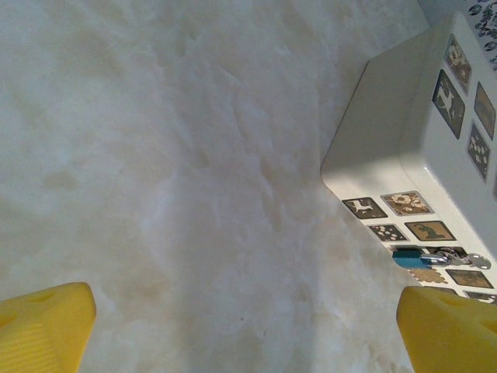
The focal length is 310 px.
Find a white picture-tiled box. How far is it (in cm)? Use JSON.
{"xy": [413, 140], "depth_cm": 19.2}
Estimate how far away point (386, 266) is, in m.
0.288
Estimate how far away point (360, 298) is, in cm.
26.0
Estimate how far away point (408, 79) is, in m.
0.242
